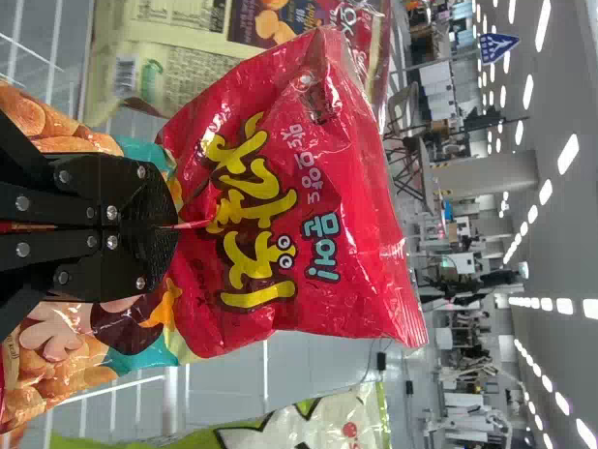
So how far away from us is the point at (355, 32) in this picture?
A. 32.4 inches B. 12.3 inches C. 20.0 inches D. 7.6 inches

B. 12.3 inches

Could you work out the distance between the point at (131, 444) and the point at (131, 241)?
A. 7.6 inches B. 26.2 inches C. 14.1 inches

A. 7.6 inches

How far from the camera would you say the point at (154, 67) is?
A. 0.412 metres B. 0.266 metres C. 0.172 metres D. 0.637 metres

B. 0.266 metres

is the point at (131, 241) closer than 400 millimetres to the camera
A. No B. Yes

B. Yes

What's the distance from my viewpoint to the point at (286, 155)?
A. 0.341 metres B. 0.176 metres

B. 0.176 metres

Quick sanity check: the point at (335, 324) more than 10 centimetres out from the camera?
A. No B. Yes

B. Yes

